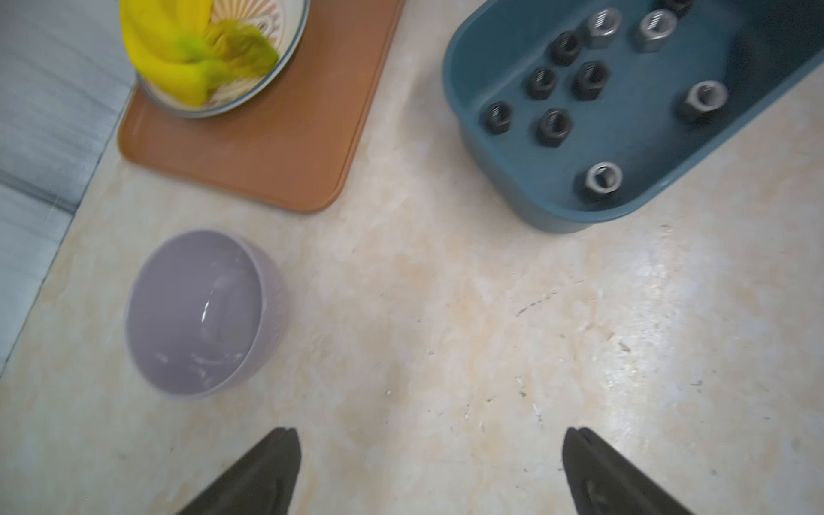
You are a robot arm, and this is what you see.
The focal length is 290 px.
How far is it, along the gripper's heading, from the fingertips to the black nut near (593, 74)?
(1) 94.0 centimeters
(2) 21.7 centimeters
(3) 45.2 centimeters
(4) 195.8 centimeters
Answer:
(2)
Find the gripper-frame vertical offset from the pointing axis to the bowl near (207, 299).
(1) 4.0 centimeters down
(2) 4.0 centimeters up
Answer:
(1)
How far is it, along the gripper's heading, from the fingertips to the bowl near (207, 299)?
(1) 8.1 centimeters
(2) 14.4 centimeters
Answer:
(2)
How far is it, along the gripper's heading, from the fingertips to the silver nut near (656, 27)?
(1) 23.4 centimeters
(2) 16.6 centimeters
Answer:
(1)
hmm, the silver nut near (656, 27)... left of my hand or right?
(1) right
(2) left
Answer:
(1)
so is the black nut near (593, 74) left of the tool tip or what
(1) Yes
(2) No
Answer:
(2)
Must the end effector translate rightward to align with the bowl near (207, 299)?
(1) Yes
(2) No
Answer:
(2)
